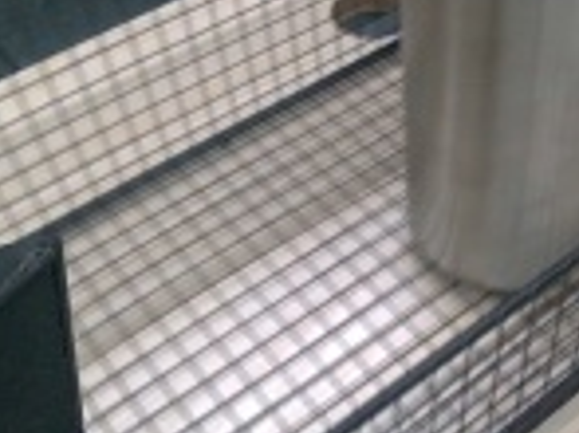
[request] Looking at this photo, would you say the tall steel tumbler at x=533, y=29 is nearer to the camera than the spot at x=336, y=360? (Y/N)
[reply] Y
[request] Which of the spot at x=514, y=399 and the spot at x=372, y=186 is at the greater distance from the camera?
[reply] spot at x=372, y=186
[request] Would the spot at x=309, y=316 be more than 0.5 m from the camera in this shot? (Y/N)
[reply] N
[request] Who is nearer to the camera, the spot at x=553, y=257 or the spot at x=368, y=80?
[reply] spot at x=553, y=257
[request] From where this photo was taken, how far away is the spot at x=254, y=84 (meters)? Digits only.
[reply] 0.459
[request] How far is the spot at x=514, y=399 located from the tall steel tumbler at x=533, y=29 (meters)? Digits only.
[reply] 0.148
